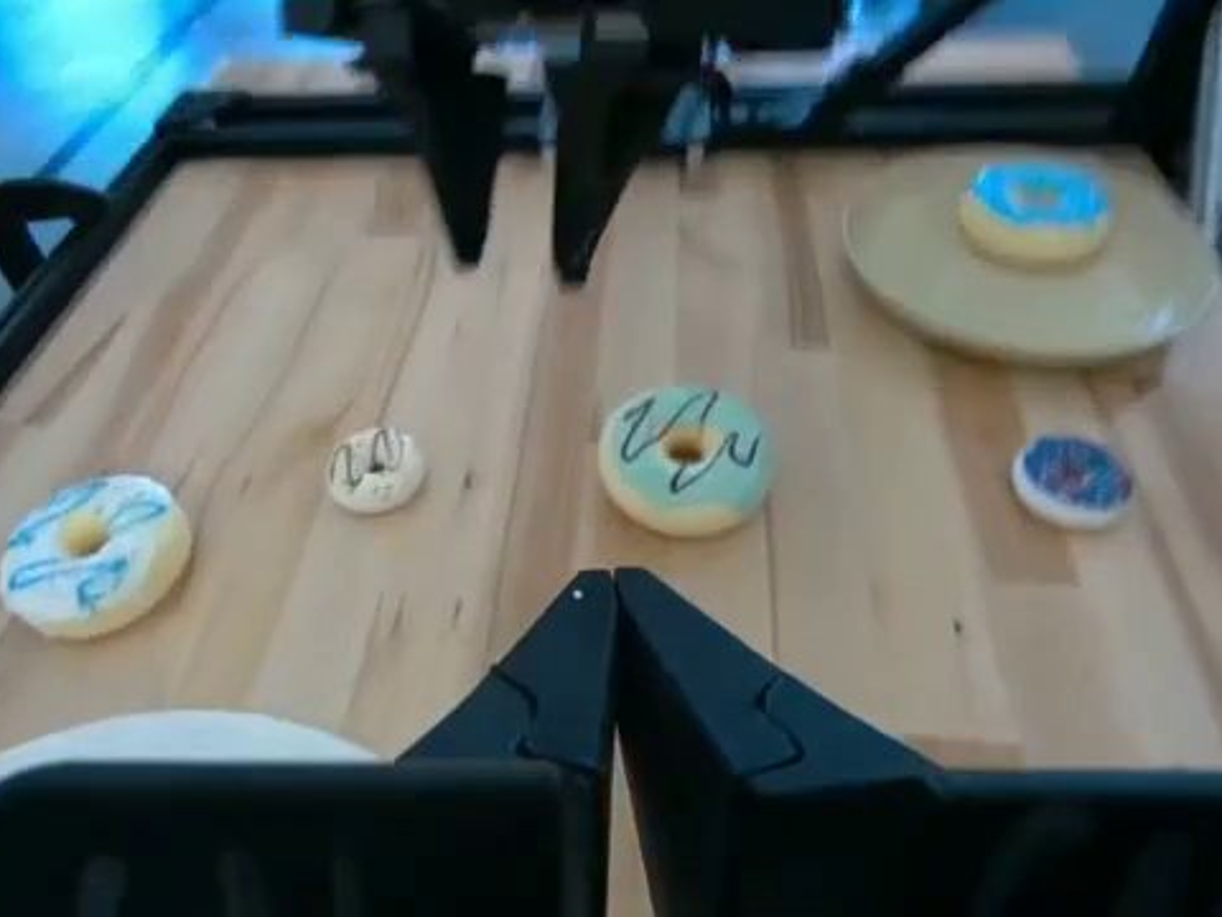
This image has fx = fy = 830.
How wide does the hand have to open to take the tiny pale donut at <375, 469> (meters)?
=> It measures about 0.049 m.
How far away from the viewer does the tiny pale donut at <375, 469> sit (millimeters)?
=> It's roughly 411 mm from the lens.
